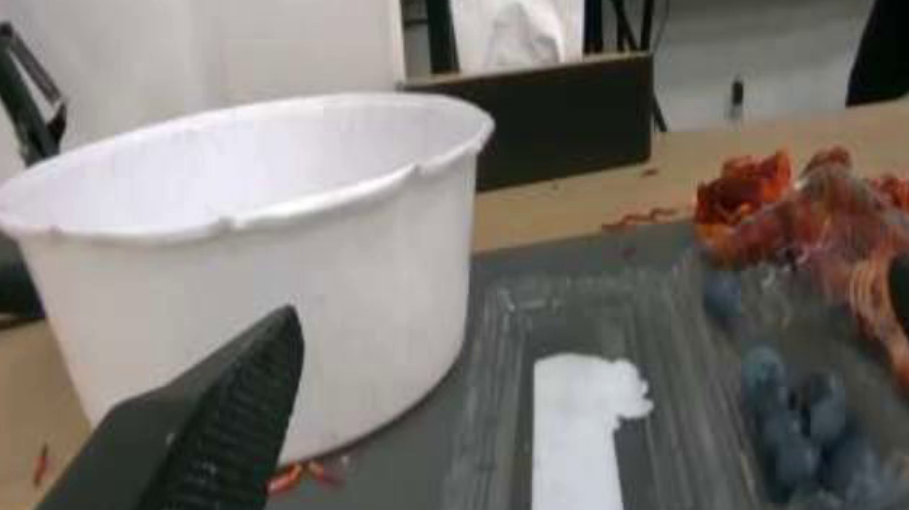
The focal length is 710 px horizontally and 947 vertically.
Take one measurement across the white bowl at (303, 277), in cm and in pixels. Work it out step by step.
Physical size ≈ 18.1 cm
Opposite edges: (48, 323), (471, 247)
Apparent size = sqrt((471 - 48)^2 + (323 - 247)^2) = 430 px
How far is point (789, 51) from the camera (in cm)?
297.8
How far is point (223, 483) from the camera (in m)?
0.092
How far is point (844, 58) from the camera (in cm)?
303.3
